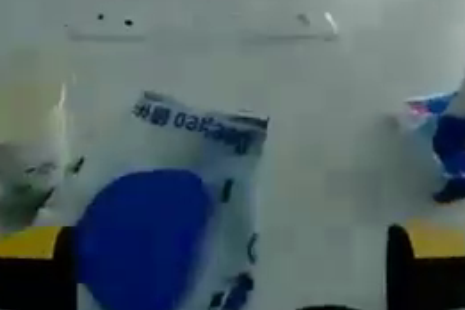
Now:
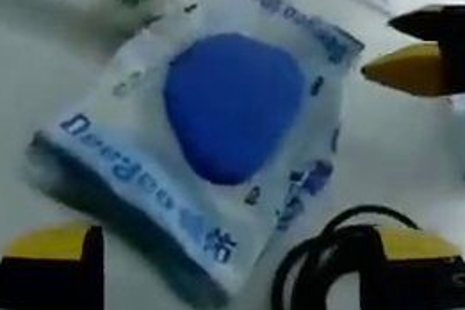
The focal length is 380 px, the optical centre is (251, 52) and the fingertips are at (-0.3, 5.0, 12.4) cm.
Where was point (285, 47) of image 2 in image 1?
[183, 163]
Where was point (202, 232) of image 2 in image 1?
out of view
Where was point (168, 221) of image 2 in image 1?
out of view
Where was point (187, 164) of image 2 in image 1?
out of view
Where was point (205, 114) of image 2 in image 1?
[116, 271]
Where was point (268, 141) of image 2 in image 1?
[181, 273]
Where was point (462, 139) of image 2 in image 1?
[418, 165]
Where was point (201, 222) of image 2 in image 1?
out of view
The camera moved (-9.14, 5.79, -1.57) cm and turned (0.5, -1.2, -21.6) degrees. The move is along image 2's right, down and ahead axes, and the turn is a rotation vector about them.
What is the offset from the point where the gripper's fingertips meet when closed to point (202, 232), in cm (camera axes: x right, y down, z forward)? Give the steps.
In image 1: out of view, so can't triangulate
Depth by eye ≈ 14.4 cm
Right of the camera ≈ -2.0 cm
Down from the camera ≈ 7.5 cm
From the fingertips = (right, down, depth) − fingertips = (-2.0, 7.5, 14.4) − (-0.3, 5.0, 12.4) = (-1.7, 2.5, 2.0) cm
Is that point where the fingertips would close? no
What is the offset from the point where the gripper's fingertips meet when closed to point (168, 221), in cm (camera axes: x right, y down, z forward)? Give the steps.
In image 1: out of view, so can't triangulate
Depth by eye ≈ 13.7 cm
Right of the camera ≈ -3.3 cm
Down from the camera ≈ 6.7 cm
From the fingertips = (right, down, depth) − fingertips = (-3.3, 6.7, 13.7) − (-0.3, 5.0, 12.4) = (-3.0, 1.7, 1.3) cm
Is that point where the fingertips would close? maybe
